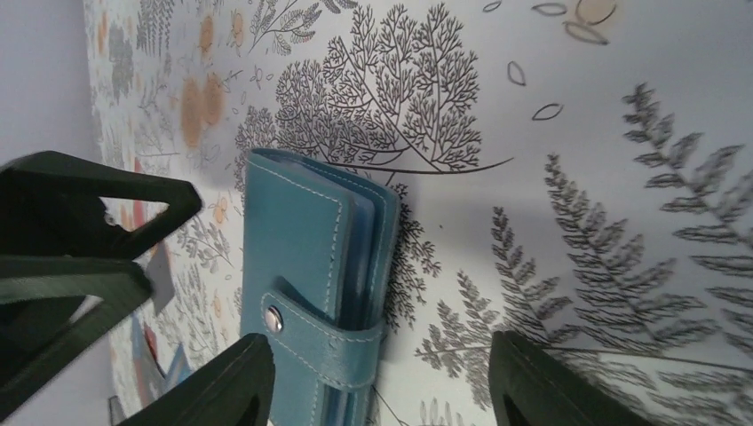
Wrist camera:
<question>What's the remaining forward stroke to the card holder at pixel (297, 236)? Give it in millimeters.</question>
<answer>38 millimeters</answer>
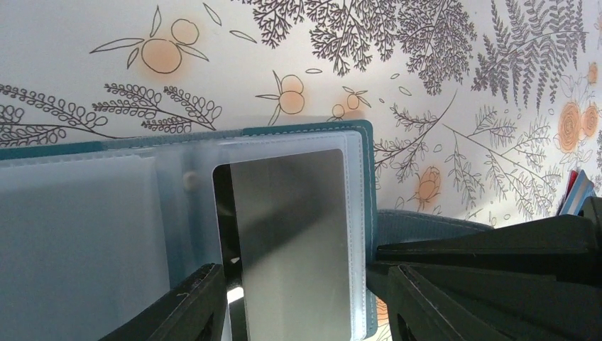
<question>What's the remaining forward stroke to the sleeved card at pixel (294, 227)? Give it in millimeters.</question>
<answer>22 millimeters</answer>
